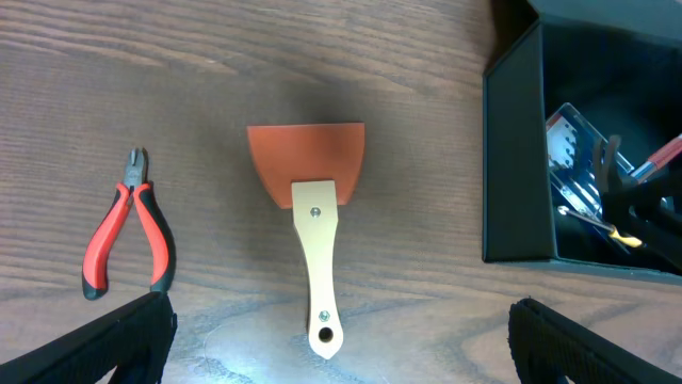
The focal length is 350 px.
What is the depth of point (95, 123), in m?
0.27
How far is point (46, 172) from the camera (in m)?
0.26
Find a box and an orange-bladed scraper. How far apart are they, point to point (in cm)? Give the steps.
Box: at (593, 58), depth ≈ 29.0 cm
Orange-bladed scraper: at (306, 156), depth ≈ 27.9 cm
Gap across the image ≈ 25.5 cm
Depth gap = 29.0 − 27.9 = 1.1 cm
Straight-line distance = √(gap across the image² + depth gap²) = √(25.5² + 1.1²) = 25.5 cm
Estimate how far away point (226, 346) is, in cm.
24.8
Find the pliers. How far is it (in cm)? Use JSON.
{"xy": [135, 187], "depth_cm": 25.3}
